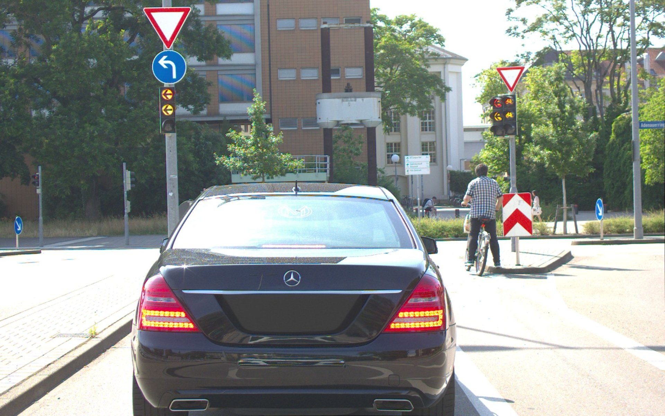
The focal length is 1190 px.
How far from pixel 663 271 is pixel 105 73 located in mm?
42364

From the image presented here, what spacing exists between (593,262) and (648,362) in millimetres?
12621

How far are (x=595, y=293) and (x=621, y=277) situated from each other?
2811 millimetres

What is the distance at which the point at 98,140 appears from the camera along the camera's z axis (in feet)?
190

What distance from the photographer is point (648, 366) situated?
33.1ft

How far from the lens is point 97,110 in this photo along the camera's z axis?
2367 inches

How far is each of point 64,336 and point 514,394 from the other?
14.5 feet

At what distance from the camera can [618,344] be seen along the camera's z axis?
11.5 meters

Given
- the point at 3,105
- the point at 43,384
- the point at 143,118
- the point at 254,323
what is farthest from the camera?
the point at 143,118

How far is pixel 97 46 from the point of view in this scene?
5726 centimetres

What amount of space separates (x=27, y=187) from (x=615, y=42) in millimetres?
38096

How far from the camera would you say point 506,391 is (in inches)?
349

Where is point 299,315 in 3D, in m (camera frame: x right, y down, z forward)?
(-0.15, 0.55, 5.90)

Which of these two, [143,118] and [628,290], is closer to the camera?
[628,290]

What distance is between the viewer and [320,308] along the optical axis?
608 cm

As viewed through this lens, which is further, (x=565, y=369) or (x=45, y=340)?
(x=45, y=340)

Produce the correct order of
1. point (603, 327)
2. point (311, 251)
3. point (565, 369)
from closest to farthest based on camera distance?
1. point (311, 251)
2. point (565, 369)
3. point (603, 327)

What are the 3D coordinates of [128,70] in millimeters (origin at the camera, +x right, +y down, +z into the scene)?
(-10638, -6986, 62458)

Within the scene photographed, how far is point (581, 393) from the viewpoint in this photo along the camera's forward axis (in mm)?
8803

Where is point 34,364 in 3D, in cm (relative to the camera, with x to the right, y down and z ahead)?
(-231, 124, 925)

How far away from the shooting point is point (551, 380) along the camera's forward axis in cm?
939

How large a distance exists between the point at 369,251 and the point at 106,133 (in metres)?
52.9

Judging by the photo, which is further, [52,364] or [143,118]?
[143,118]
